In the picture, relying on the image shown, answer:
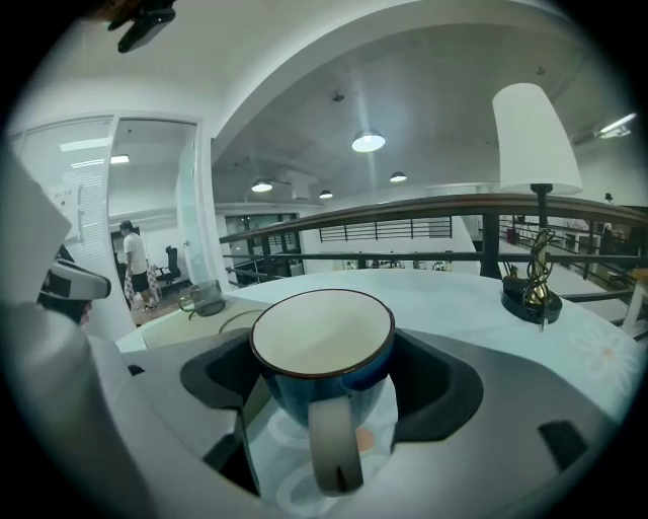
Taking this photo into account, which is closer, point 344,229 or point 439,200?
point 439,200

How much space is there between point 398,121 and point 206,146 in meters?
3.86

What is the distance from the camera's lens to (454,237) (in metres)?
4.15

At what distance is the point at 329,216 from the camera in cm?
75.1

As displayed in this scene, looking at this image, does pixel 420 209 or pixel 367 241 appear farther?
pixel 367 241

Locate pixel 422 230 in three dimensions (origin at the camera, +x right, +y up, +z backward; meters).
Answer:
(3.554, 0.952, -4.977)

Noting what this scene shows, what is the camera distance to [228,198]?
4.00m

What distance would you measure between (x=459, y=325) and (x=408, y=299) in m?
0.12

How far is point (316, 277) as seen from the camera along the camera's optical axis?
0.51m

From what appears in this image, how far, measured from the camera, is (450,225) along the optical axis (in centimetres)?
439.0

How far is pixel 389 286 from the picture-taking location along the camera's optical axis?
0.37 meters

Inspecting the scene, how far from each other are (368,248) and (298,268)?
10.770 ft

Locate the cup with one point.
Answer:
(322,331)

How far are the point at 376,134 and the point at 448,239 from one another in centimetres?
452.9

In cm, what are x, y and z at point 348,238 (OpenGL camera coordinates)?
(102.5, 77.3, -645.8)

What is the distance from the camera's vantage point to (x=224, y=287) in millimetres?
1483

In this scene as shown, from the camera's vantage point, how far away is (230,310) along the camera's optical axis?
0.740 feet

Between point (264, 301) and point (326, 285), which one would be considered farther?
point (326, 285)
